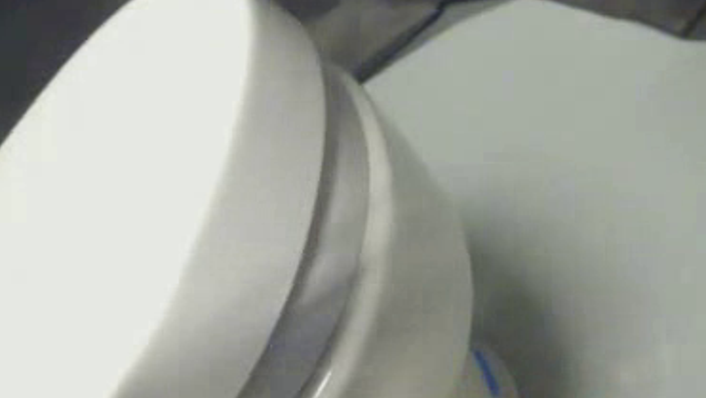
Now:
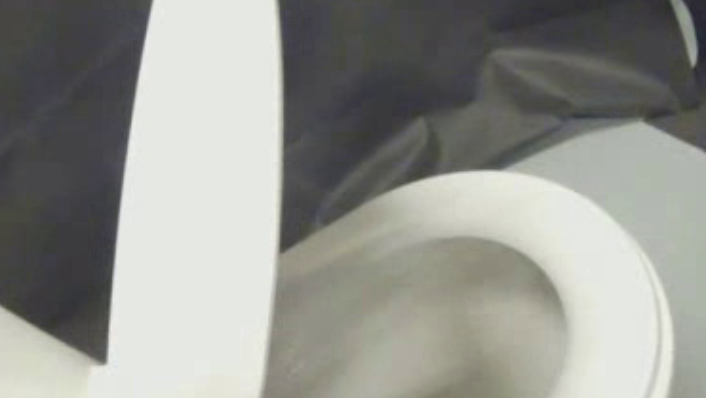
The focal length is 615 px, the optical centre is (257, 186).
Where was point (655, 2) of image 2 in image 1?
out of view
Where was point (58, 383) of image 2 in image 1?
out of view
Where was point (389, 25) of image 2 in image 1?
out of view
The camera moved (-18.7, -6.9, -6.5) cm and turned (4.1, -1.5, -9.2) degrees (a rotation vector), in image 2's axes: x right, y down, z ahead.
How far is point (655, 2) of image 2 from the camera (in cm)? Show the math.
In image 1: out of view, so can't triangulate
Depth by eye ≈ 82.6 cm
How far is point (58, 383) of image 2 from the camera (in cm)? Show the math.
In image 1: out of view, so can't triangulate
Depth by eye ≈ 53.5 cm
